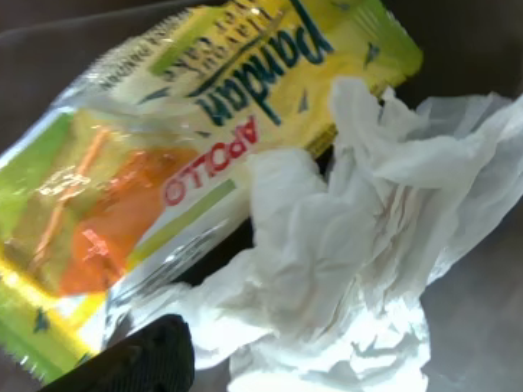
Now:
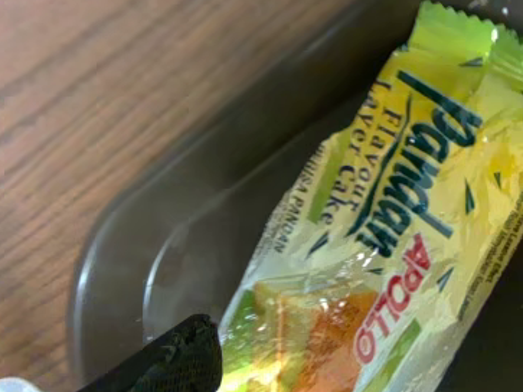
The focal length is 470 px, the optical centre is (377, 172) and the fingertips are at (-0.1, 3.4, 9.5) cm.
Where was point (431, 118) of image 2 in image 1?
[293, 31]
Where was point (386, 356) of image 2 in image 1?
[194, 203]
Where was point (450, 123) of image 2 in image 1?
[307, 41]
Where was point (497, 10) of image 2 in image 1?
out of view
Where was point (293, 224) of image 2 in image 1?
[130, 68]
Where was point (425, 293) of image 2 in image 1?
[245, 162]
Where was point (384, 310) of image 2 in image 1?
[201, 167]
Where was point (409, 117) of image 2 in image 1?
[279, 22]
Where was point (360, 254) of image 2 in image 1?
[195, 116]
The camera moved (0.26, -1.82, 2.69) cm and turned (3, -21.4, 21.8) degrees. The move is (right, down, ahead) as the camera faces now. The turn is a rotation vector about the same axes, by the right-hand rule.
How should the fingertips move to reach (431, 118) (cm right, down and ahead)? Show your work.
Match in image 1: (293, 31)
Lens distortion: small
With the camera's turn undone = (293, 31) rotated by (-3, 21.4, -21.8) degrees = (425, 66)
Disparity in y = 66 - 118 = -52 px
Pixels from centre = 66 - 172 = -106 px
Depth = (focal length × move down - pixels from centre × move ahead) / disparity = (470 × (-1.82) - (-106) × 2.69) / (-52) = (-855.4 - (-285.14)) / (-52) = -570.26 / (-52) = 11.0 cm
Right of the camera = (x - centre x) × depth / focal length = (431 - 377) × 11.0 / 470 = 1.3 cm
Down from the camera = (y - centre y) × depth / focal length = (118 - 172) × 11.0 / 470 = -1.3 cm
From the fingertips = (right, down, depth) - fingertips = (1.3, -1.3, 11.0) - (-0.1, 3.4, 9.5) = (1.4, -4.7, 1.5) cm
Is that point where the fingertips would close? no
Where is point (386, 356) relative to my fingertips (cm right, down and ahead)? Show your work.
Match in image 1: (194, 203)
Lens distortion: small
With the camera's turn undone = (194, 203) rotated by (-3, 21.4, -21.8) degrees = (401, 255)
Disparity in y = 255 - 356 = -101 px
Pixels from centre = 255 - 172 = 83 px
Depth = (focal length × move down - pixels from centre × move ahead) / disparity = (470 × (-1.82) - 83 × 2.69) / (-101) = (-855.4 - 223.27) / (-101) = -1078.67 / (-101) = 10.7 cm
Right of the camera = (x - centre x) × depth / focal length = (386 - 377) × 10.7 / 470 = 0.2 cm
Down from the camera = (y - centre y) × depth / focal length = (356 - 172) × 10.7 / 470 = 4.2 cm
From the fingertips = (right, down, depth) - fingertips = (0.2, 4.2, 10.7) - (-0.1, 3.4, 9.5) = (0.3, 0.8, 1.2) cm
Is that point where the fingertips would close? maybe
